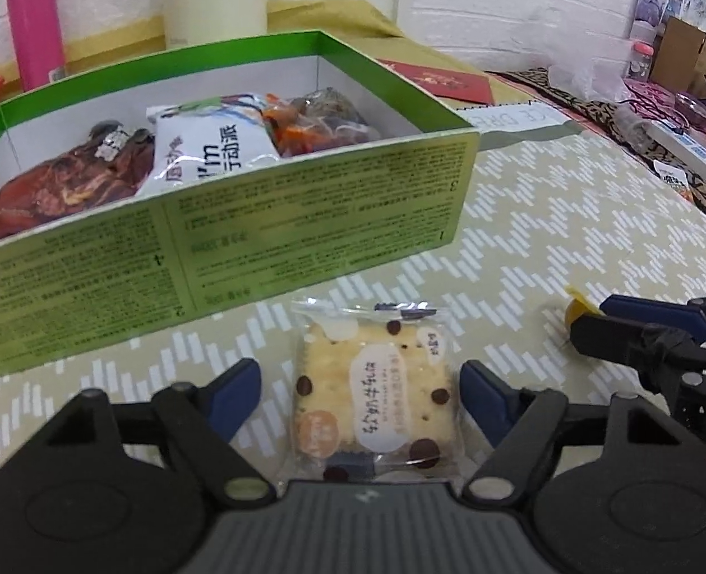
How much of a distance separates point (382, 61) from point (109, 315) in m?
0.433

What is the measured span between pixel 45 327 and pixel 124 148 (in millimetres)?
130

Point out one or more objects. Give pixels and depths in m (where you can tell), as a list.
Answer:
- pink flask [33, 22]
- biscuit pack [373, 392]: 0.140 m

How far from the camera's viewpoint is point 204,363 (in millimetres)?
167

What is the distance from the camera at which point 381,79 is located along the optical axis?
0.788ft

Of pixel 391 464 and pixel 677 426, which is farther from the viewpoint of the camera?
pixel 391 464

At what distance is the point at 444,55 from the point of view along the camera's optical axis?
1.647 feet

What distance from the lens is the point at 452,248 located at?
0.223 metres

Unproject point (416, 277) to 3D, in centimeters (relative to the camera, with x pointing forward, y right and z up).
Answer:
(20.6, 3.1, 0.5)

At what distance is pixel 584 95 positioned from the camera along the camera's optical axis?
64.1 cm

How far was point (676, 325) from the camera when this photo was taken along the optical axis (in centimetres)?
13.7

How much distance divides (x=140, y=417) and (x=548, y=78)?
86.7 cm

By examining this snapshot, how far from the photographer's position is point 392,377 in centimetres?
14.5

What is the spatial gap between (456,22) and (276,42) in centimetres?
53.5

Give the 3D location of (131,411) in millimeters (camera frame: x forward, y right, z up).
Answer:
(88, -54, -31)

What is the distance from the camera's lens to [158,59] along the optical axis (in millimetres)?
259

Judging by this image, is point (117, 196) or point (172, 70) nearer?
point (117, 196)

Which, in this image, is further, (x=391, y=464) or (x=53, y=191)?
(x=53, y=191)
